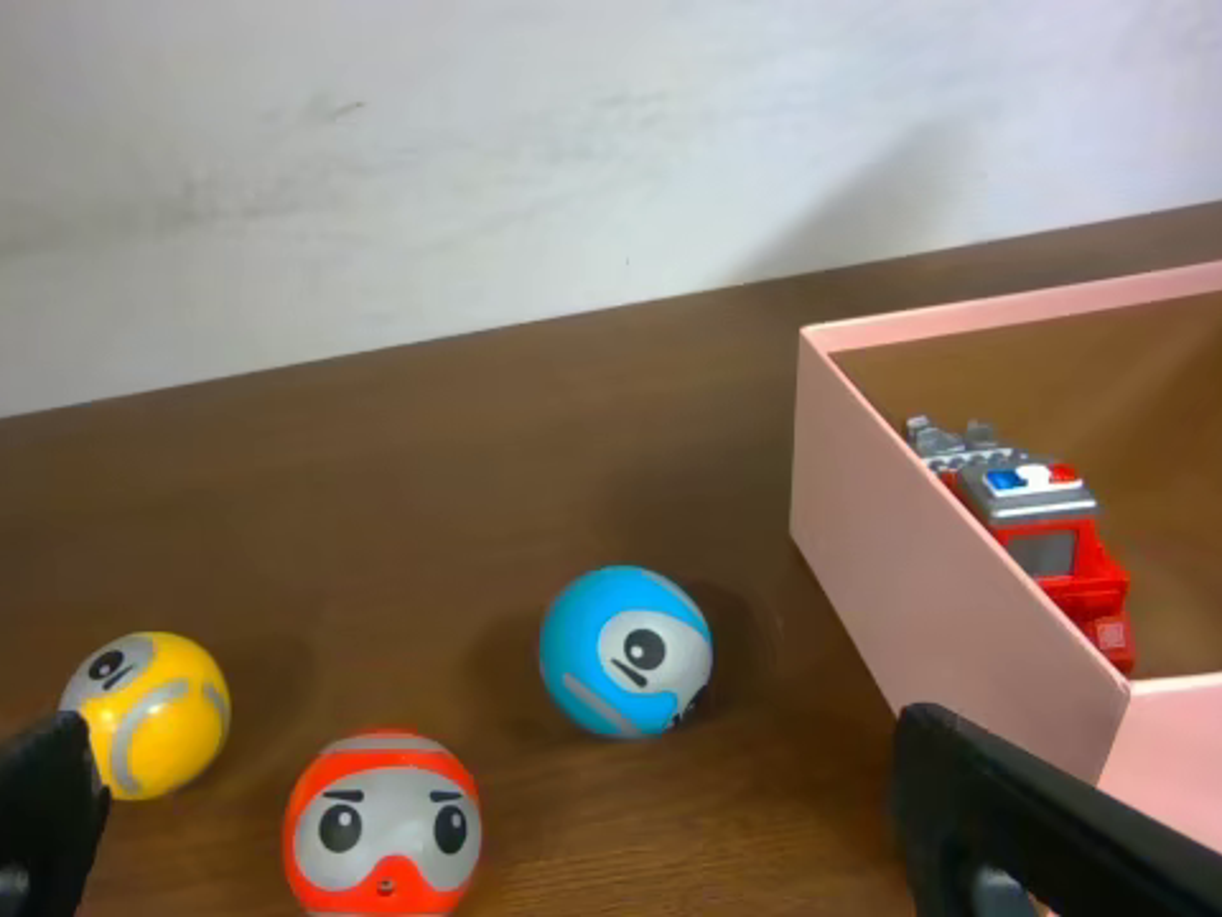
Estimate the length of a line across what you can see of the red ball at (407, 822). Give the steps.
Physical size ≈ 5.5 cm
Opposite edges: (283, 822), (482, 822)
Size in the image = 482 − 283 = 199 px
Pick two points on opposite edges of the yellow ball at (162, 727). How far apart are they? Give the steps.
Physical size ≈ 5.5 cm
Opposite edges: (113, 640), (190, 777)
Size in the image = √((190 − 113)² + (777 − 640)²) = 157 px
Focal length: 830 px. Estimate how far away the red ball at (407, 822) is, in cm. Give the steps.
Depth = focal length × physical size / size in the image = 830 × 5.5 / 199 = 22.9 cm
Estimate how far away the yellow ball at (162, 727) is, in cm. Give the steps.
Depth = focal length × physical size / size in the image = 830 × 5.5 / 157 = 29.1 cm
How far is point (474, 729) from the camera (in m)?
0.309
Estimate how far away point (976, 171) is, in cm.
58.7
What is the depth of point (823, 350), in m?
0.321
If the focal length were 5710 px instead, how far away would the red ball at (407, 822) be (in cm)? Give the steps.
Depth = focal length × physical size / size in the image = 5710 × 5.5 / 199 = 157.8 cm
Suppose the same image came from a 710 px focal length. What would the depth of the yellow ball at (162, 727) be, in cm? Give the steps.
Depth = focal length × physical size / size in the image = 710 × 5.5 / 157 = 24.9 cm
